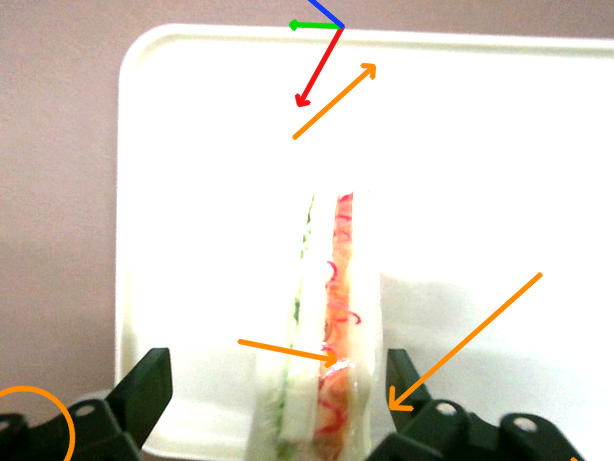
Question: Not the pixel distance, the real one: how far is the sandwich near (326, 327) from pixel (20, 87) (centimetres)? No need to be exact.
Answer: Close to 25cm.

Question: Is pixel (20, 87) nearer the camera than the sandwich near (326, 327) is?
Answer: No

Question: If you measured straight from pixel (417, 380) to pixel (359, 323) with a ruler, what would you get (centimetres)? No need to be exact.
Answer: Approximately 4cm.

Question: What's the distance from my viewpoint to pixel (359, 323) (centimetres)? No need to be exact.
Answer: Looks like 16cm.

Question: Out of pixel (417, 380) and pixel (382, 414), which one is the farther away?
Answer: Pixel (382, 414) is the farther one.

